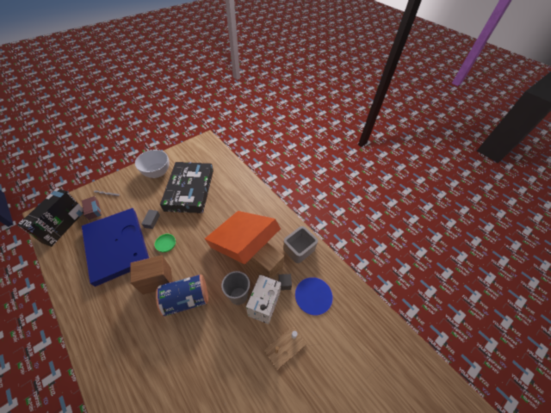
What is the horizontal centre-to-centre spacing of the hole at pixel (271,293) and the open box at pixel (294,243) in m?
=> roughly 0.180 meters
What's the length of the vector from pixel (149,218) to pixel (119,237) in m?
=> roughly 0.097 meters
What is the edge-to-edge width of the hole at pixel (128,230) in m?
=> roughly 0.039 meters
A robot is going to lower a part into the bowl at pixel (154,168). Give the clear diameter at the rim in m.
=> roughly 0.104 meters
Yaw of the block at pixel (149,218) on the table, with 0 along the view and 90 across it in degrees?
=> roughly 6°
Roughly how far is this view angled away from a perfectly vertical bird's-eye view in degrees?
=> roughly 36°
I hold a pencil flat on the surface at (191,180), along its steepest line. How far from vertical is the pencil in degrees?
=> roughly 90°
